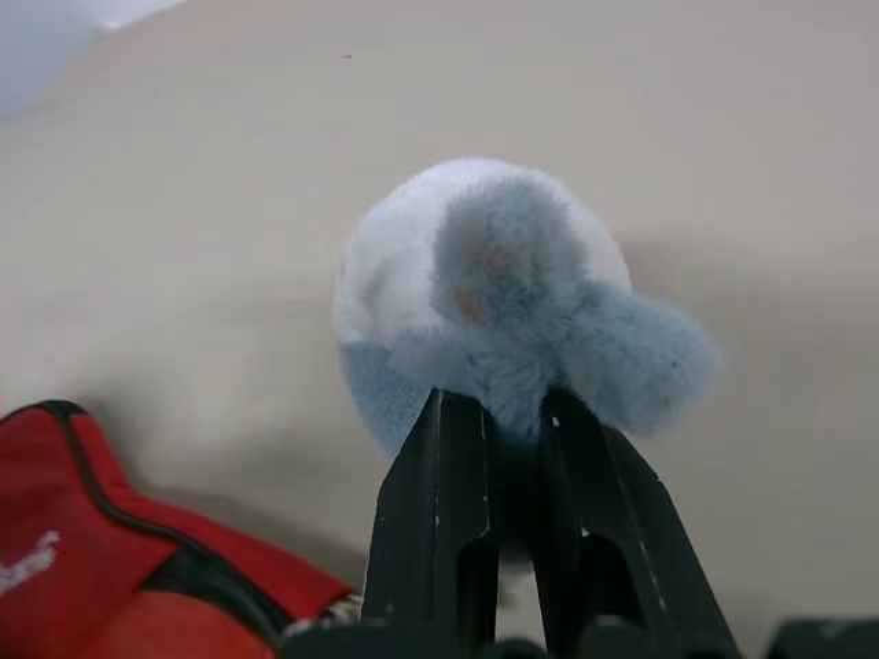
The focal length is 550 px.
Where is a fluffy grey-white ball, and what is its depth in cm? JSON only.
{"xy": [482, 262], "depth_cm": 7.2}
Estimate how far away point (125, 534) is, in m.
0.16
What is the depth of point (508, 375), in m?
0.07
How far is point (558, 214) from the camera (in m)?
0.07
